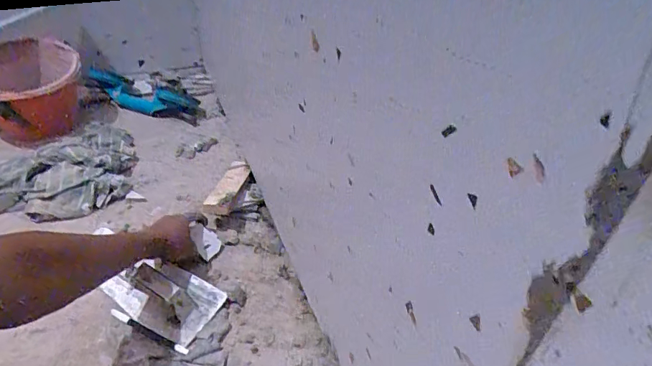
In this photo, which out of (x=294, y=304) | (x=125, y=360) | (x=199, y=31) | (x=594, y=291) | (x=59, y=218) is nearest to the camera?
(x=594, y=291)

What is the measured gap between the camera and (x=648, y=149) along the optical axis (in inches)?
6.08

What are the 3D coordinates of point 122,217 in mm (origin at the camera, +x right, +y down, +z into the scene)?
(-394, 66, 857)

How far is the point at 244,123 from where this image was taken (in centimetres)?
104.2

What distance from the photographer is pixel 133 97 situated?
3.794ft

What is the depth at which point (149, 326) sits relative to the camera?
67.6 cm

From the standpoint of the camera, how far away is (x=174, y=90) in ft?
3.722

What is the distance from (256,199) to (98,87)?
1.966 feet

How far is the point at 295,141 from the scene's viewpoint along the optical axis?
0.854 m

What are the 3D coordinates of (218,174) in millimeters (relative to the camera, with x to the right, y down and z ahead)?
(-226, -17, 932)

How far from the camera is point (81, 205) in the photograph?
84.8 cm

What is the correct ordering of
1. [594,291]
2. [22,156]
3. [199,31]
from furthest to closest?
[199,31], [22,156], [594,291]

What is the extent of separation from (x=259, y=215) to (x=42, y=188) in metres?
0.425

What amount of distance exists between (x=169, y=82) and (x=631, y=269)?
45.02 inches

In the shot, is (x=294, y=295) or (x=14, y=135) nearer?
(x=294, y=295)

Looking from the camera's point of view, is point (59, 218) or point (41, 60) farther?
point (41, 60)

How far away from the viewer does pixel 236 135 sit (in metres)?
1.088

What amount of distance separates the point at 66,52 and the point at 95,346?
0.679m

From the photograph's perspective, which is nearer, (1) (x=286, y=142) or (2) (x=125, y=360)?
(2) (x=125, y=360)

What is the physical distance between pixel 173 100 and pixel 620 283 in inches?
43.18

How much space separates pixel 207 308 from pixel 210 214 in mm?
204

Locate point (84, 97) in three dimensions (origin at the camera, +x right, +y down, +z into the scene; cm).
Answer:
(-59.5, -20.9, 109.1)

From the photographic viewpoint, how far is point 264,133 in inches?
37.67
